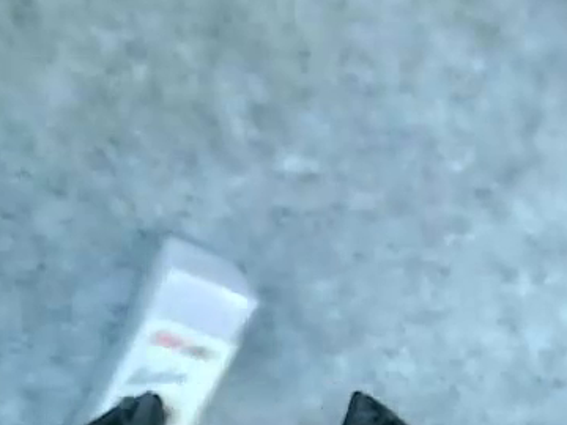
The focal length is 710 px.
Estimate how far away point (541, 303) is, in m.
0.125
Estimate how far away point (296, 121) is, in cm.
11.4
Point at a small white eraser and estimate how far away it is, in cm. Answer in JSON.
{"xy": [194, 306], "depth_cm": 12.0}
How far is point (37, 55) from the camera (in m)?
0.112
